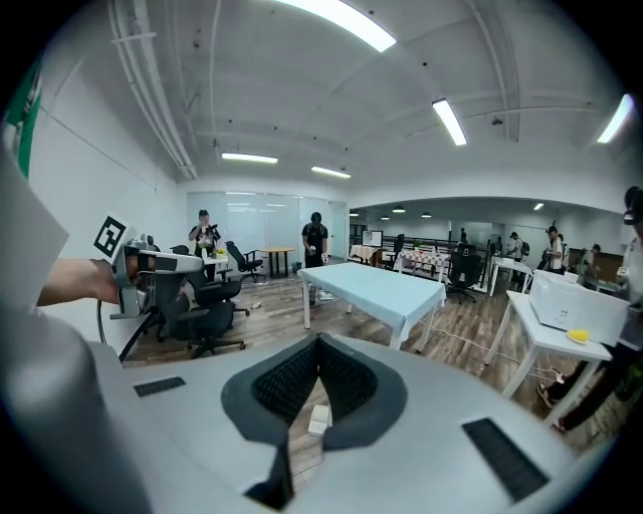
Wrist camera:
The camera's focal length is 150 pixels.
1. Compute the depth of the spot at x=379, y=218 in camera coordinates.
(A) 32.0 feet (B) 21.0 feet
(B)
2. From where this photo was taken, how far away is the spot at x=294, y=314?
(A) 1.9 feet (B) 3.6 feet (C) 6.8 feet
(C)
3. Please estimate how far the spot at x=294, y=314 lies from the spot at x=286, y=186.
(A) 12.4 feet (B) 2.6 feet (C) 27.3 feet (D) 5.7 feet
(A)
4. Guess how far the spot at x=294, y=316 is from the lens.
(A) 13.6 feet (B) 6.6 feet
(B)
